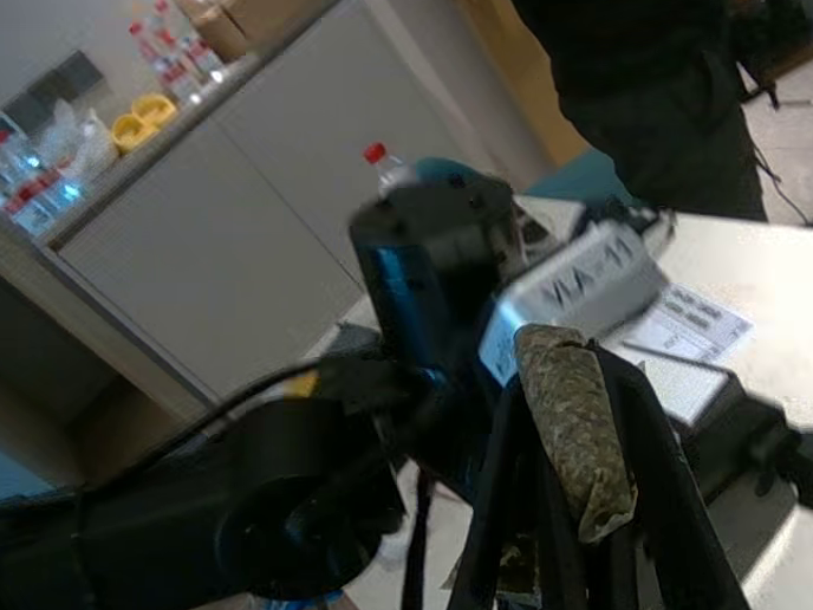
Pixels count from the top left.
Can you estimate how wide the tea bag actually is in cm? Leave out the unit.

1.0

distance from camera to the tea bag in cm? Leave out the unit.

10.5

